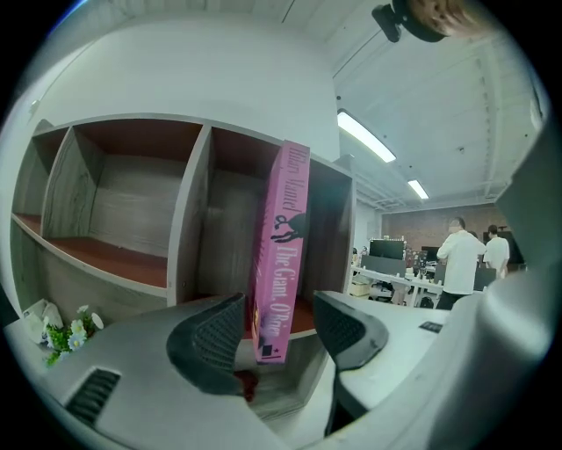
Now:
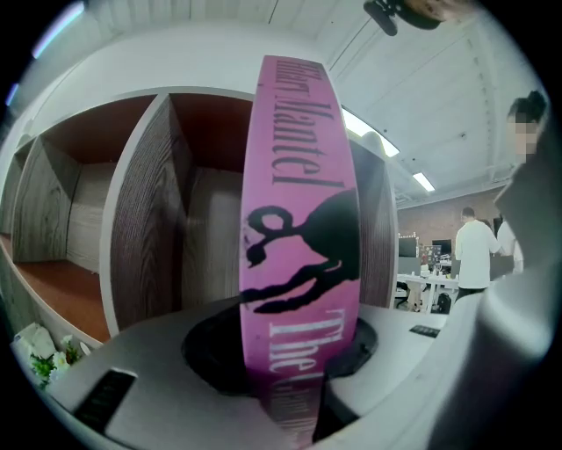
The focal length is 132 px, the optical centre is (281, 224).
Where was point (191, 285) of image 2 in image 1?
[208, 259]
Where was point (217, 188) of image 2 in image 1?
[231, 187]
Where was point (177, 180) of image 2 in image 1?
[206, 181]
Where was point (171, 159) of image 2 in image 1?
[207, 167]
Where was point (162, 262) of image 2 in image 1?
[194, 239]
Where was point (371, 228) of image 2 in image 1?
[341, 226]
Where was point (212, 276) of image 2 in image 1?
[225, 253]
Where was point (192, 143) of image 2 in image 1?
[218, 155]
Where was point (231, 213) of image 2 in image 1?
[241, 207]
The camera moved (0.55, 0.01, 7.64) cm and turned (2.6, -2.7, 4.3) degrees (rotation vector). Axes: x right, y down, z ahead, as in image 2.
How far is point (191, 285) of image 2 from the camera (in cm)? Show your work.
Match in image 1: (208, 259)
Lens distortion: too large to triangulate
Depth ≈ 16.6 cm
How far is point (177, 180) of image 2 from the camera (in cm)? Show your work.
Match in image 1: (206, 181)
Lens distortion: too large to triangulate
Depth ≈ 13.4 cm
